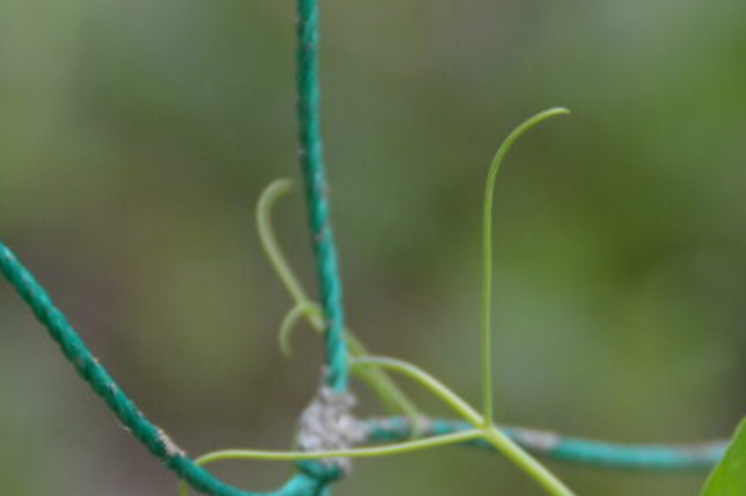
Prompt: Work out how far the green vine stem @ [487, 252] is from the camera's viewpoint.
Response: 0.257 m.

